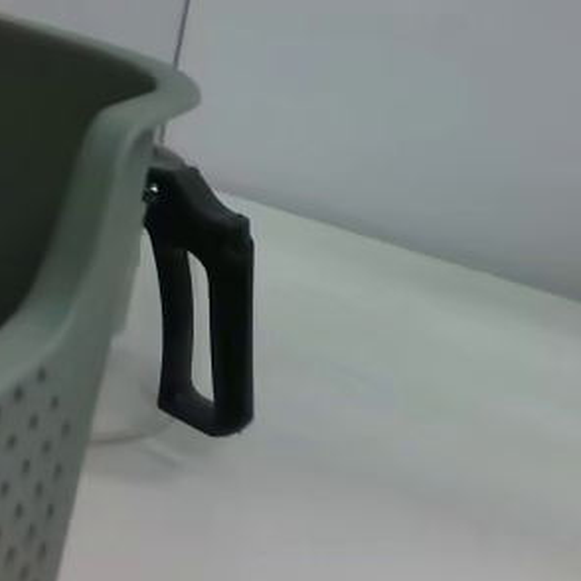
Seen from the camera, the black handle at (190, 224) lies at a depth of 46.8 cm.
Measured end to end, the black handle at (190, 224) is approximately 10.4 cm.
